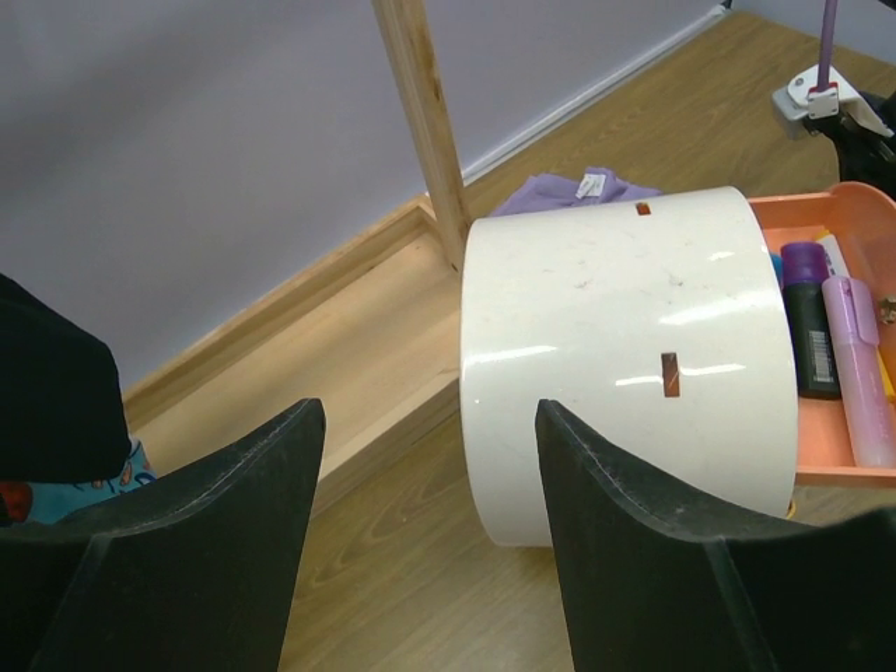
Projected onto the approach axis, the distance from the fingertips to the pink marker at pixel (850,315) comes to 127 millimeters.
The horizontal offset in the image from the tool tip to the pink marker at pixel (850,315) is 232 millimeters right.
